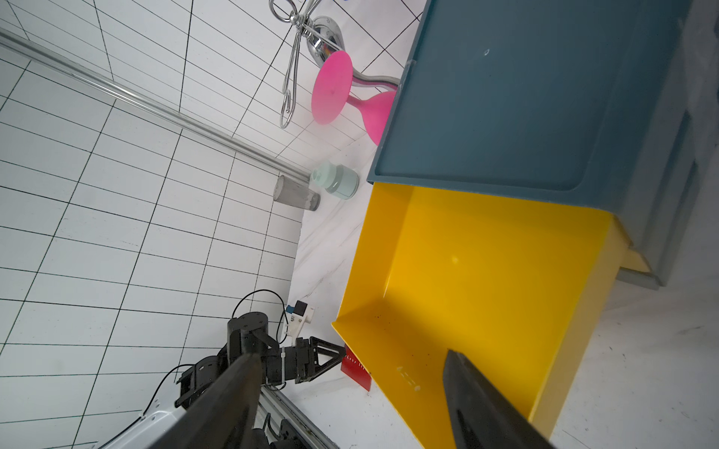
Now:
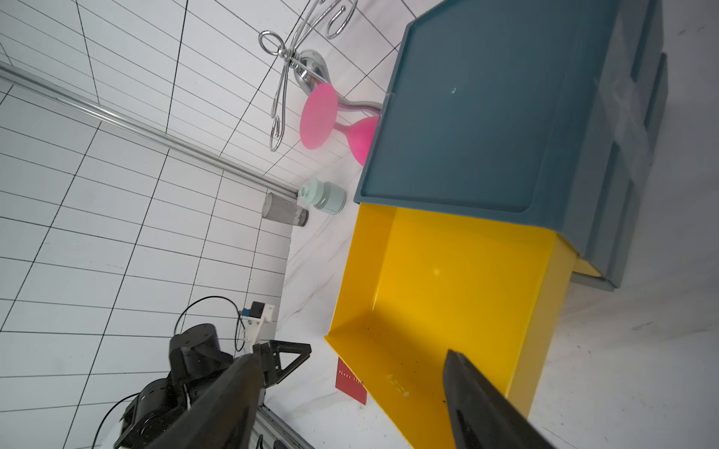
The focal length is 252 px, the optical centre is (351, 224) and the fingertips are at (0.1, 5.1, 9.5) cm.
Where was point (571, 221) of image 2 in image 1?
[631, 202]
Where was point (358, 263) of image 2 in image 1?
[369, 247]
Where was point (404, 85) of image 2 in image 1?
[427, 51]
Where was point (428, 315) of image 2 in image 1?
[444, 306]
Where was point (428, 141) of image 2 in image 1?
[453, 111]
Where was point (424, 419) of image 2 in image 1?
[436, 416]
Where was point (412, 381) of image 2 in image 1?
[424, 375]
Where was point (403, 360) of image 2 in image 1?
[414, 351]
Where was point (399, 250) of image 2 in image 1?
[414, 235]
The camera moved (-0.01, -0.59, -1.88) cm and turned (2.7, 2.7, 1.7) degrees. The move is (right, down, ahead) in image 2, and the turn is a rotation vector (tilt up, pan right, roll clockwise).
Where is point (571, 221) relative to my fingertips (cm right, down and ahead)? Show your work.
Same point in image 1: (631, 202)
Lens distortion: small
With the camera's turn undone = (631, 202) rotated by (-2.7, -2.7, -1.7) degrees = (604, 207)
Disparity in x = 604 - 571 = 33 px
Pixels from centre = 604 - 351 = 253 px
Depth = (focal length * move right - pixels from centre * move ahead) / disparity = (252 * (-0.01) - 253 * (-1.88)) / 33 = (-2.52 - (-475.64)) / 33 = 473.12 / 33 = 14.3 cm
Right of the camera = (x - centre x) * depth / focal length = (571 - 351) * 14.3 / 252 = 12.5 cm
Down from the camera = (y - centre y) * depth / focal length = (221 - 224) * 14.3 / 252 = -0.2 cm
Offset = (right, down, depth) - fingertips = (12.5, -0.2, 14.3) - (0.1, 5.1, 9.5) = (12.4, -5.3, 4.8) cm
Between the fingers? no
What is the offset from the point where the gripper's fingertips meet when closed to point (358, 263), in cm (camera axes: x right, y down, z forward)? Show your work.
Same point in image 1: (369, 247)
Lens distortion: small
With the camera's turn undone = (369, 247) rotated by (-2.7, -2.7, -1.7) degrees = (358, 259)
Disparity in y = 259 - 263 = -4 px, too small to triangulate
Depth by eye: about 30.1 cm
Right of the camera: about 0.8 cm
Down from the camera: about 4.4 cm
Offset = (right, down, depth) - fingertips = (0.8, 4.4, 30.1) - (0.1, 5.1, 9.5) = (0.7, -0.7, 20.6) cm
Between the fingers? no
